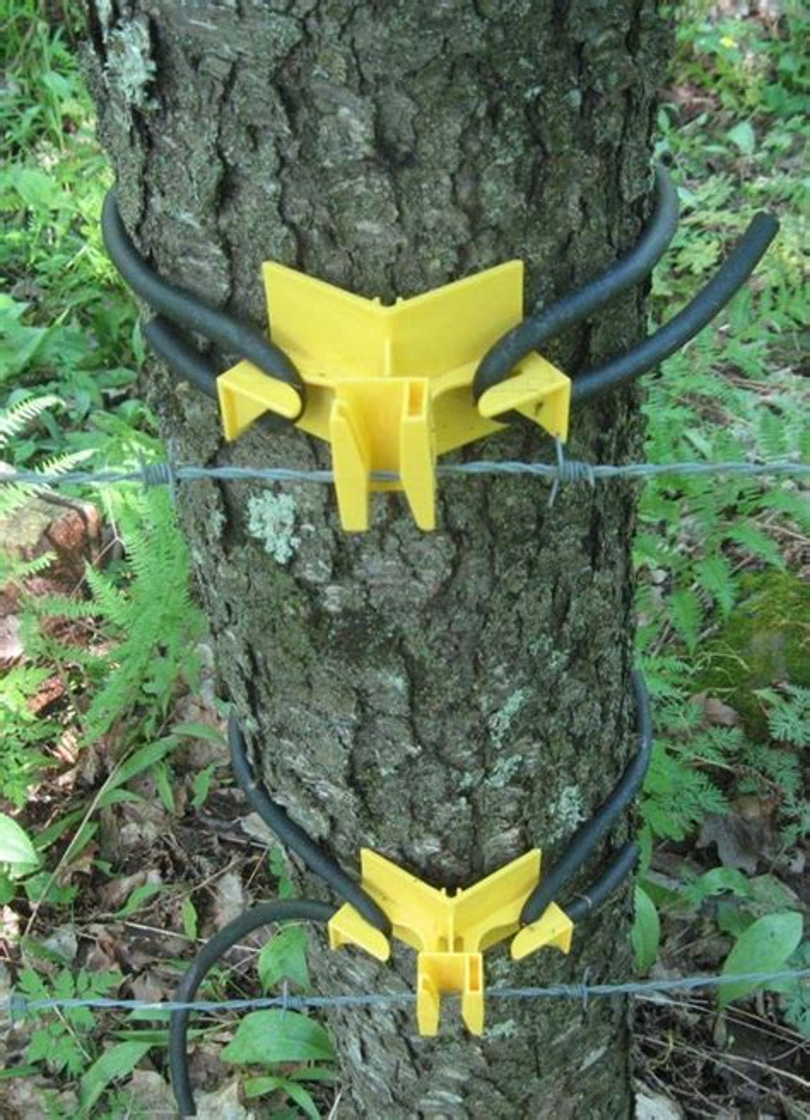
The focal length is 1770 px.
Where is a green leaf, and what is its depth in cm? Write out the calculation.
Pixel: (277, 1040)
Edge pixels: (223, 1050), (330, 1040)
Apparent span = √((330 - 223)² + (1050 - 1040)²) = 107 px
Physical span ≈ 6.0 cm
Depth = focal length × physical span / apparent span = 1770 × 6.0 / 107 = 99.3 cm
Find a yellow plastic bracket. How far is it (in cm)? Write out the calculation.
Pixel: (395, 378)
Edge pixels: (217, 385), (563, 374)
Apparent span = √((563 - 217)² + (385 - 374)²) = 346 px
Physical span ≈ 12.1 cm
Depth = focal length × physical span / apparent span = 1770 × 12.1 / 346 = 61.9 cm
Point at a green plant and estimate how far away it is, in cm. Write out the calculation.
Pixel: (134, 618)
Edge pixels: (105, 733), (156, 490)
Apparent span = √((156 - 105)² + (733 - 490)²) = 248 px
Physical span ≈ 15.2 cm
Depth = focal length × physical span / apparent span = 1770 × 15.2 / 248 = 108.5 cm
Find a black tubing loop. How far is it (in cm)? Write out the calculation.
Pixel: (598, 816)
Edge pixels: (527, 922), (646, 690)
Apparent span = √((646 - 527)² + (922 - 690)²) = 261 px
Physical span ≈ 11.2 cm
Depth = focal length × physical span / apparent span = 1770 × 11.2 / 261 = 76.0 cm
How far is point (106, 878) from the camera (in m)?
1.10
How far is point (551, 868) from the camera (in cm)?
76.0
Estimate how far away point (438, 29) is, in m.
0.58
